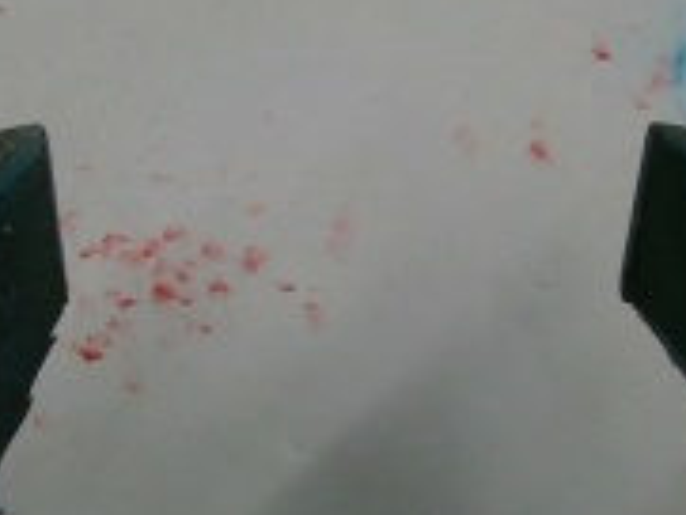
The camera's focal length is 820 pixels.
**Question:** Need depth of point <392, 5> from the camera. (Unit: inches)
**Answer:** 7.3 inches

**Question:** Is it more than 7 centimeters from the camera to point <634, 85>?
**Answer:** Yep

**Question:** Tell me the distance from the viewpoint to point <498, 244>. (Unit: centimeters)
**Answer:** 15.1 centimeters

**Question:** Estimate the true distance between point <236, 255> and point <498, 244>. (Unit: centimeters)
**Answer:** 4.8 centimeters

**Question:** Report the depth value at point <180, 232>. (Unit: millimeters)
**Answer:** 158 millimeters

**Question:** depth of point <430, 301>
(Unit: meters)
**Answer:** 0.147 meters

